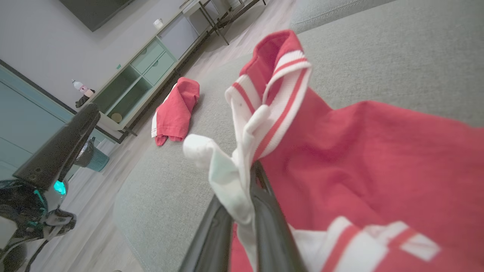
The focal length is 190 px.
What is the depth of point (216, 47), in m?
2.21
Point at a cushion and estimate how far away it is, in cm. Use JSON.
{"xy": [315, 12], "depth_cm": 44.6}
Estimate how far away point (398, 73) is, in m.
0.16
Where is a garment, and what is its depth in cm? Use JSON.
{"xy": [170, 122], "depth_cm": 35.3}
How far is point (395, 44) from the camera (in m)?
0.18
